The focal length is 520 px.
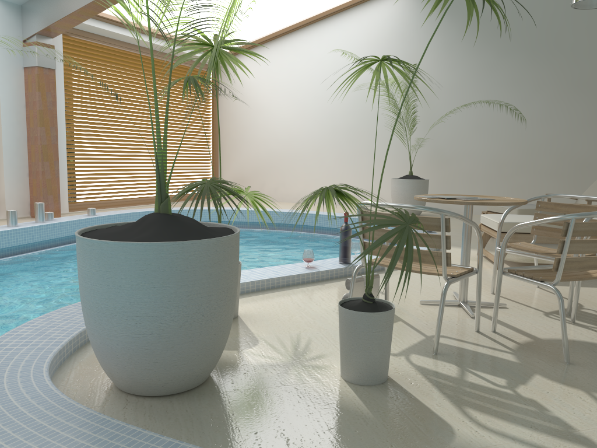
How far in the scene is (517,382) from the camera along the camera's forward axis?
2.26m

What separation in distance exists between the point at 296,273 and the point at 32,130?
18.3ft

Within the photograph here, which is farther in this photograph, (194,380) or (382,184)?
(382,184)

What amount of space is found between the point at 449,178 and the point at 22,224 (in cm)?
711

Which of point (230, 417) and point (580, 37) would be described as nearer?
point (230, 417)

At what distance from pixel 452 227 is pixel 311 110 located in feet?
14.9

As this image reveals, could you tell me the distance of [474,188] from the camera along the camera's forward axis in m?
9.50

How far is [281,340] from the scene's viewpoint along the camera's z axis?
272 cm

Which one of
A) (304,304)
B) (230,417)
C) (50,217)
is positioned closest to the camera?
(230,417)

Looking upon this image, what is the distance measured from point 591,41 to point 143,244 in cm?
898

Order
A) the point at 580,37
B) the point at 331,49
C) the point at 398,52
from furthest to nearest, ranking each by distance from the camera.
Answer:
the point at 331,49 > the point at 398,52 > the point at 580,37

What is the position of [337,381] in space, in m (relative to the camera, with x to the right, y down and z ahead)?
(0.17, 0.68, 2.23)

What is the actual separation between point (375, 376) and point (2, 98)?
7.19 meters

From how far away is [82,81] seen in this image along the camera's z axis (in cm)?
899

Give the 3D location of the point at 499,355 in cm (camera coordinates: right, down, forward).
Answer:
(100, 65, 257)

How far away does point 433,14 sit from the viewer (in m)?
9.53

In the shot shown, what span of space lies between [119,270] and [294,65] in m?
9.78

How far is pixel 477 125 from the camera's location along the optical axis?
9368 millimetres

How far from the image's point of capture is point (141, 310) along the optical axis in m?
1.88

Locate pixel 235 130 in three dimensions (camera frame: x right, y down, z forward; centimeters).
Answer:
(-145, -214, 1183)

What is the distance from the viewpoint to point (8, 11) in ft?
23.8

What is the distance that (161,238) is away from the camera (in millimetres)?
1958

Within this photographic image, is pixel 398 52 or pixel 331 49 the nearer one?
pixel 398 52
